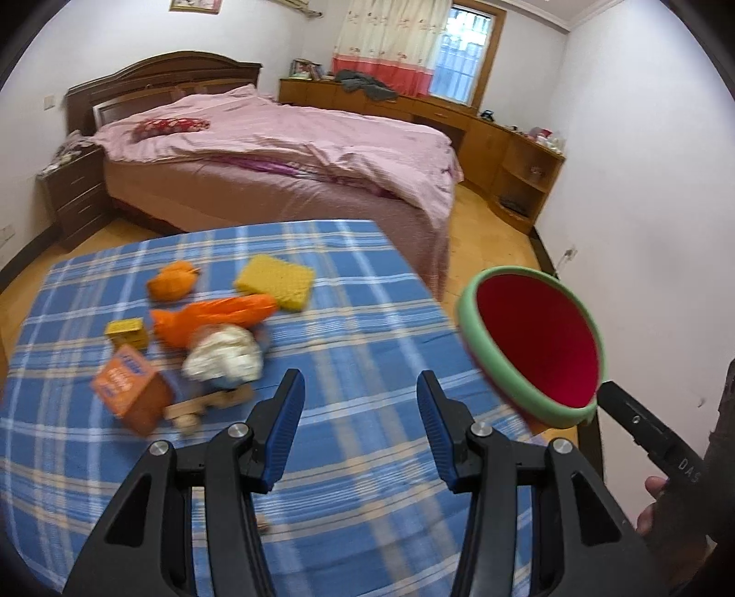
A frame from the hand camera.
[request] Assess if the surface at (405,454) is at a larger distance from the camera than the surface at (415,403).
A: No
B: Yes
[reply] A
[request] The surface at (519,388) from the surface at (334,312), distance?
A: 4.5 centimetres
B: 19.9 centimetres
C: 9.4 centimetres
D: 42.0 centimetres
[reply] B
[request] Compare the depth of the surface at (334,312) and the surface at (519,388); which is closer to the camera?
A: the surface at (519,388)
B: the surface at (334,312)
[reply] A
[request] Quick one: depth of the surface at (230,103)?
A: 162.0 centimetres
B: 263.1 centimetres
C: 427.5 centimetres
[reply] A
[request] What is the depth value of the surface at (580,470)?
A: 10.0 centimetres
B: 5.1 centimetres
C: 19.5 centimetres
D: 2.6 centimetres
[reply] B
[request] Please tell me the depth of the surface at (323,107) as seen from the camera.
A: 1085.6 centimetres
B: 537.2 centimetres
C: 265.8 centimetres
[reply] C
